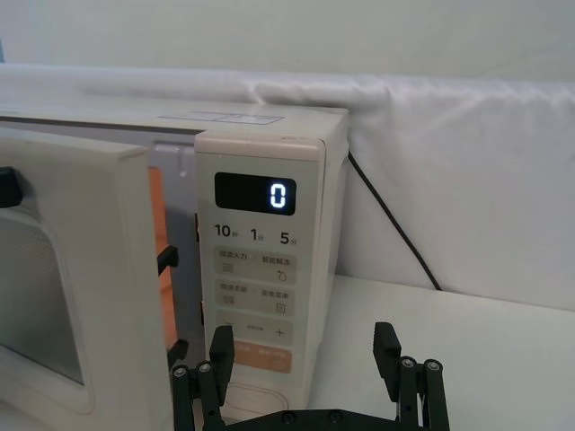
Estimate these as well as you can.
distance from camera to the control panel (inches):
9.4
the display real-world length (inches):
2.0
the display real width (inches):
0.9
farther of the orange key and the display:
orange key
